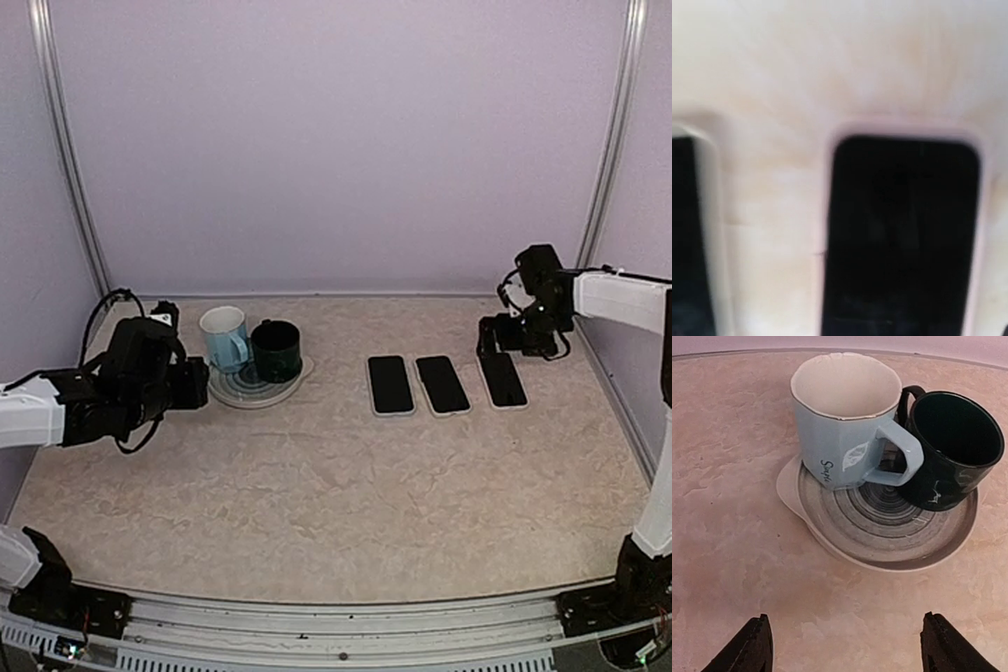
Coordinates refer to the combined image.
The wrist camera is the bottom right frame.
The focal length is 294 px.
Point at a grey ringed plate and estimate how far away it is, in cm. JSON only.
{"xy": [908, 543], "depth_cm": 26.6}
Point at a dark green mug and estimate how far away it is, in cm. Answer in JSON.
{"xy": [954, 447], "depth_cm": 28.9}
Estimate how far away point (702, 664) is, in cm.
19.8
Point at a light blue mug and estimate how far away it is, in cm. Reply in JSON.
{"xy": [842, 418], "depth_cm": 18.9}
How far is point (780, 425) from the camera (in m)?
0.345
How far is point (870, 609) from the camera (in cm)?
24.0
